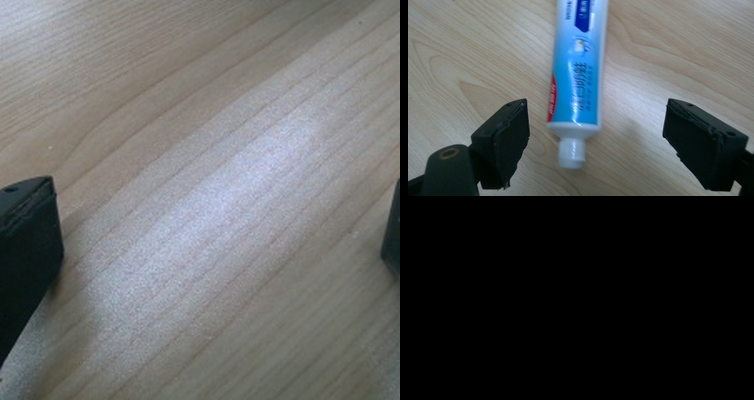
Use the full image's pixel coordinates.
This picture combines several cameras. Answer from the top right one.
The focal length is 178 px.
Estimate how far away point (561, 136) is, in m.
0.117
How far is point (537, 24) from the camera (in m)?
0.167
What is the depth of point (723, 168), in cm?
6.4
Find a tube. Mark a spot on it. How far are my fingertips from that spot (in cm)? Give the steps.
Where the fingertips would meet: pixel (594, 108), depth ≈ 11.2 cm
Tube: pixel (577, 77), depth ≈ 11.5 cm
Forward = object depth - fingertip depth = 11.5 - 11.2 = 0.3 cm
Right of the fingertips ≈ -1.1 cm
Down from the fingertips ≈ -1.9 cm
Straight-line distance = sqrt(forward^2 + right^2 + down^2) = sqrt(0.3^2 + (-1.1)^2 + (-1.9)^2) = 2.2 cm
